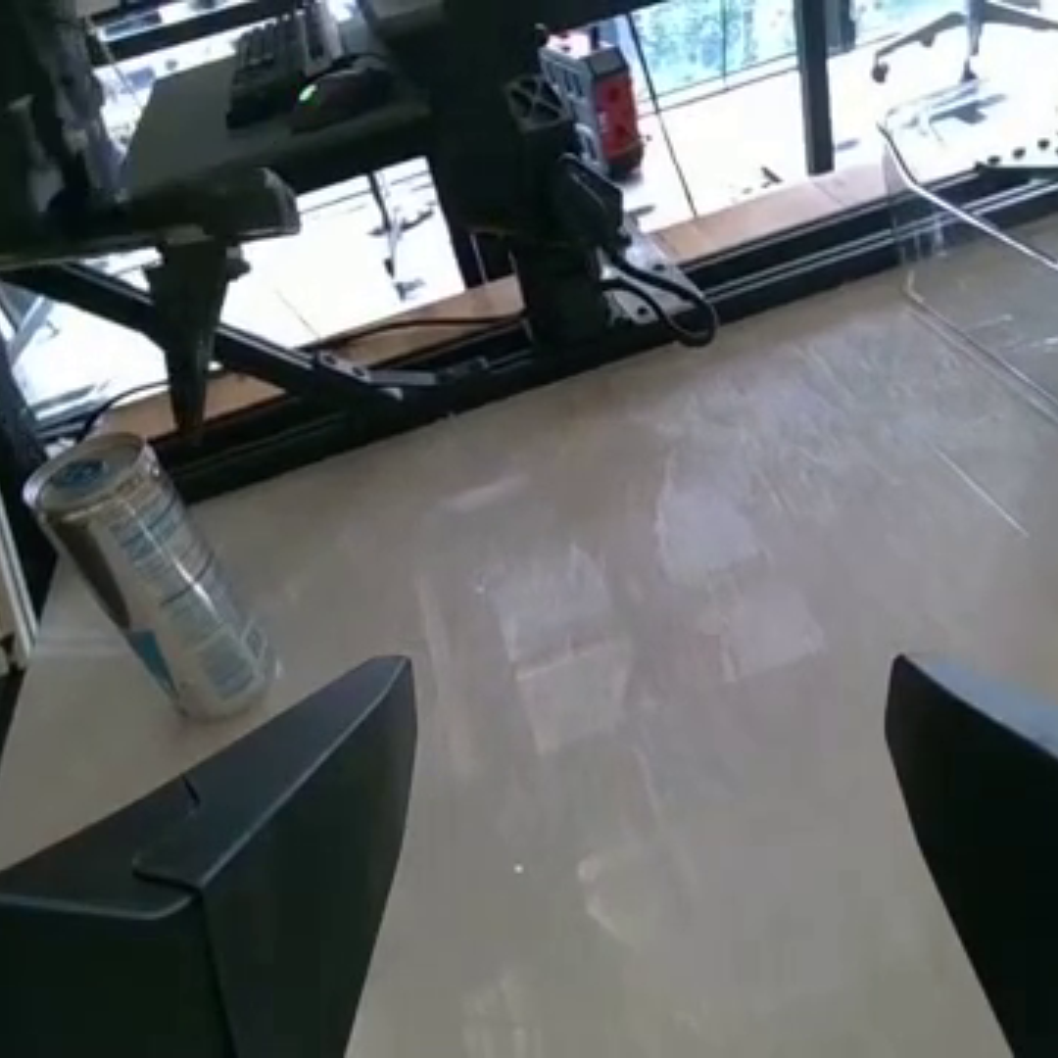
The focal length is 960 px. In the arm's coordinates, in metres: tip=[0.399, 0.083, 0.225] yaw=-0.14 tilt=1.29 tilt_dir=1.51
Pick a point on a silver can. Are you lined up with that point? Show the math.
Silver can: at (101, 498)
Where the gripper would land if lowered straight down: below the image
Gap right in the image: about -0.231 m
Gap up in the image: about 0.236 m
Image right, in the arm's axes = (cos(yaw), sin(yaw)) = (cos(-0.14), sin(-0.14)) = (0.990, -0.140)
Image up, in the arm's axes = (-sin(yaw), cos(yaw)) = (0.140, 0.990)
Move = gap right * image right + gap up * image up = -0.231 * (0.990, -0.140) + 0.236 * (0.140, 0.990) = (-0.196, 0.266) m
New position = tip + move = (0.399, 0.083) + (-0.196, 0.266) = (0.203, 0.349) m
Distance to move = sqrt((-0.196)^2 + 0.266^2) = 0.330 m
Lined up (within 0.02 m)? 0.330 >= 0.02, so no
